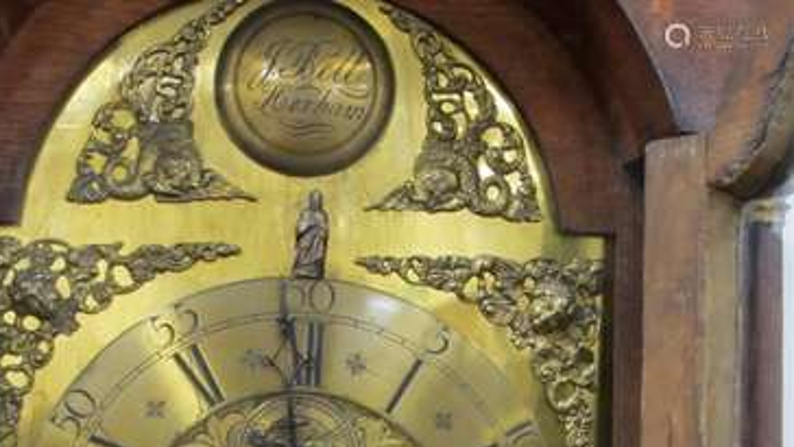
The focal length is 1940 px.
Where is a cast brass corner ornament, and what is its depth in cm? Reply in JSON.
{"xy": [53, 312], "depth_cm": 93.8}
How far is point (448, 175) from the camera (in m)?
0.951
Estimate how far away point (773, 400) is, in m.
0.874
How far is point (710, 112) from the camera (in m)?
0.876
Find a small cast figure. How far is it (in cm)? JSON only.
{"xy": [310, 240], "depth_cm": 94.3}
